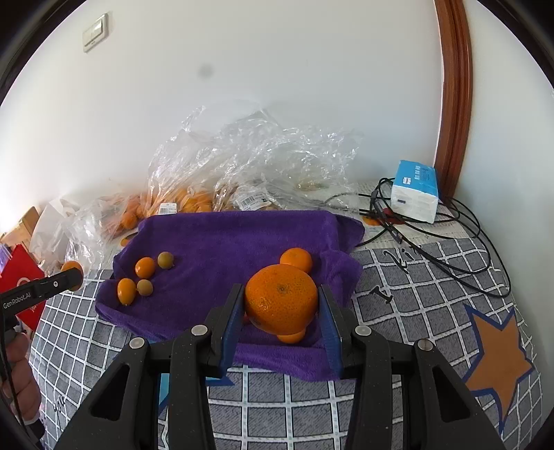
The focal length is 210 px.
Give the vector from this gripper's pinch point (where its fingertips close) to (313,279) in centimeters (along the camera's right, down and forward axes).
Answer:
(4.0, 1.7, 13.1)

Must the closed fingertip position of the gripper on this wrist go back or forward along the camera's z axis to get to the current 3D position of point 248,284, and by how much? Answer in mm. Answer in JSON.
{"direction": "back", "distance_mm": 18}

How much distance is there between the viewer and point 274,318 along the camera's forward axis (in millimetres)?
99

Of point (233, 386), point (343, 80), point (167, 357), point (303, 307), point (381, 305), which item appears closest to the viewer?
point (167, 357)

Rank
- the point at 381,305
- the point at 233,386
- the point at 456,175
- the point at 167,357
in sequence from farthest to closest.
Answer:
the point at 456,175
the point at 381,305
the point at 233,386
the point at 167,357

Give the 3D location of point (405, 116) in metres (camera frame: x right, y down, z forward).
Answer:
(0.271, -0.261, 0.354)

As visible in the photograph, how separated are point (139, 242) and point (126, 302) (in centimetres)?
11.7

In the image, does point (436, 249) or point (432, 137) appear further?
point (432, 137)

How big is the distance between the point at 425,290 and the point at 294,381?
194 millimetres

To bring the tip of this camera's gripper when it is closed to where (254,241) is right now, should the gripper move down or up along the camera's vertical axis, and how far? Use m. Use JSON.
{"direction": "up", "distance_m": 0.028}

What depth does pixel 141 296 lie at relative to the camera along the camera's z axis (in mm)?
256

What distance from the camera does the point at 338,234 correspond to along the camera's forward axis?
29.3cm

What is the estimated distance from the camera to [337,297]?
204 millimetres

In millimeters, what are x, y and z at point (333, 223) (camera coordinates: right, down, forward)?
(73, -17, 288)

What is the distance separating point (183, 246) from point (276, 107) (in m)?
0.306

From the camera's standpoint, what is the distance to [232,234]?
335 millimetres

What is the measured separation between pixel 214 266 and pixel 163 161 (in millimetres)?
256

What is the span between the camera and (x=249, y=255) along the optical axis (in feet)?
0.990

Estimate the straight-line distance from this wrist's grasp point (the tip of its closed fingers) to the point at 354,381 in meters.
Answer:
0.131

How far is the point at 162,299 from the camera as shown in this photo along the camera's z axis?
0.826 ft

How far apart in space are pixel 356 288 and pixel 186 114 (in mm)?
438

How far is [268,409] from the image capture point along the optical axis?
153 mm

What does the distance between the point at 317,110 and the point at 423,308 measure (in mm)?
381

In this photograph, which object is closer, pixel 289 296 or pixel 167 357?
pixel 167 357

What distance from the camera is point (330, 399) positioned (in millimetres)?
154

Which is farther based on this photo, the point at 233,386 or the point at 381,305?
the point at 381,305

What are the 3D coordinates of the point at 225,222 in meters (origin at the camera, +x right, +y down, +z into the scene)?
(-0.089, -0.022, 0.333)
